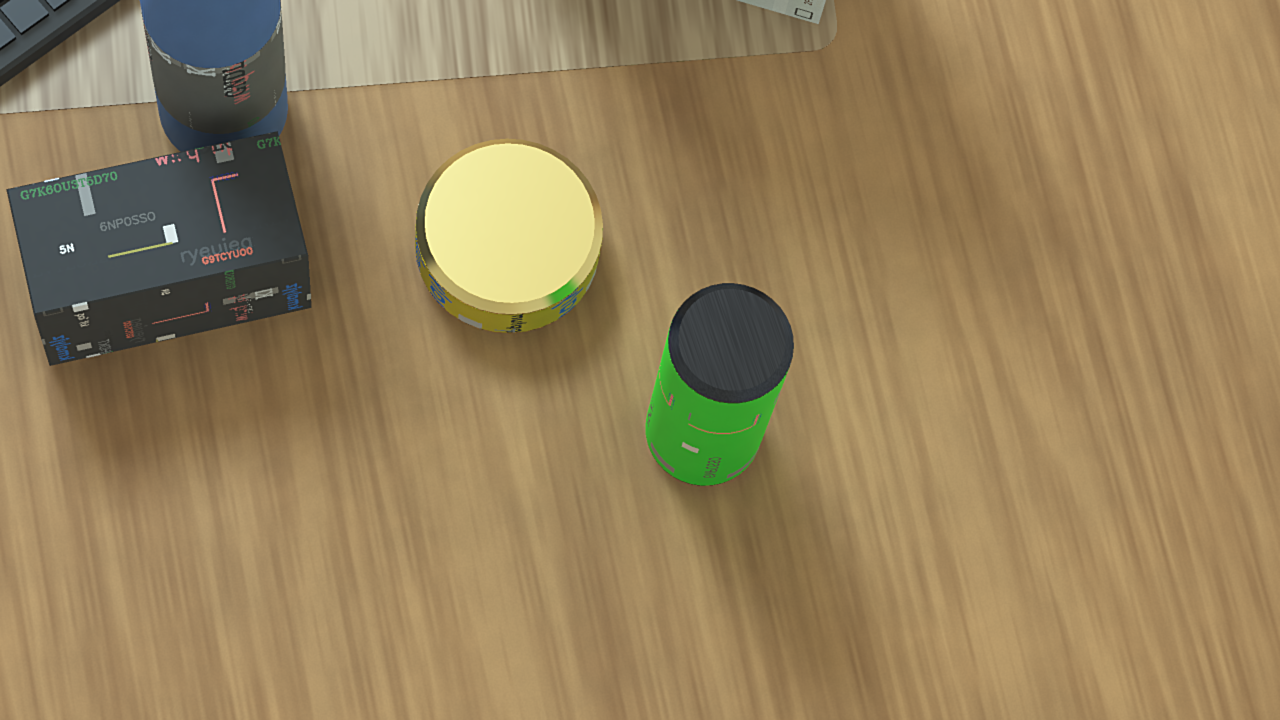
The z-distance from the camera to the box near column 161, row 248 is 1.43 metres.
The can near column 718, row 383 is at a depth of 1.37 metres.
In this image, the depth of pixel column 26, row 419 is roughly 1.48 metres.
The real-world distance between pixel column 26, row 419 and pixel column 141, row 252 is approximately 0.11 metres.
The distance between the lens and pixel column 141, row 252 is 1.43 metres.
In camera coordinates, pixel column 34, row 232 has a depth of 1.43 metres.
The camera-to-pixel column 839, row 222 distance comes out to 1.54 metres.
